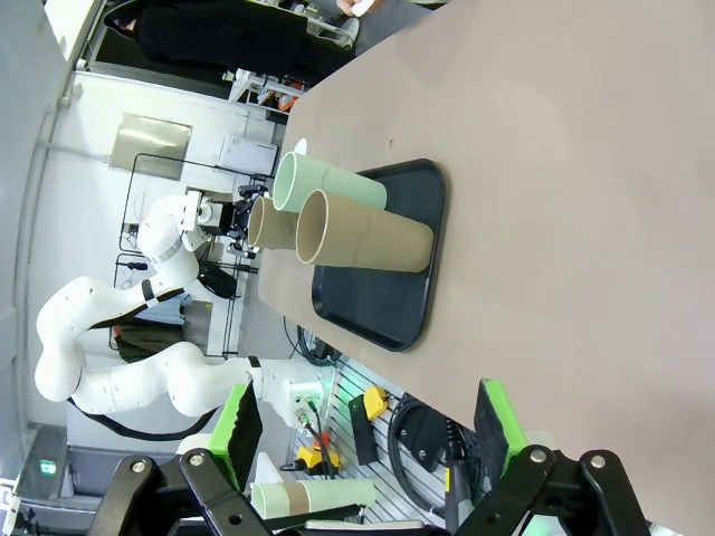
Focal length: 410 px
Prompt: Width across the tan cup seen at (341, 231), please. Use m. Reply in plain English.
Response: Measured across, the tan cup seen at (341, 231) comes to 0.071 m.

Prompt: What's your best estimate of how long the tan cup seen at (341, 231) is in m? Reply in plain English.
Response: Along its longest axis, the tan cup seen at (341, 231) measures 0.167 m.

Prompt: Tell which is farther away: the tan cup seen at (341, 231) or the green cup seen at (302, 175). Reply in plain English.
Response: Between the tan cup seen at (341, 231) and the green cup seen at (302, 175), the one lying at greater depth is the green cup.

